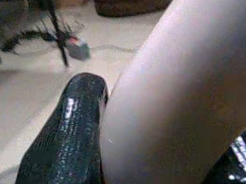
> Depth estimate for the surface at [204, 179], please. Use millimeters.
64 millimeters
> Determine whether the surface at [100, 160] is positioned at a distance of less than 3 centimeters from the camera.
no
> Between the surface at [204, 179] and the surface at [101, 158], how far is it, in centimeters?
2.0 centimeters
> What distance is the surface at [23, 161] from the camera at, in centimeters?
6.2 centimeters
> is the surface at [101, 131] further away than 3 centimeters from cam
yes
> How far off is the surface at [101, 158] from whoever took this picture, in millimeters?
64 millimeters
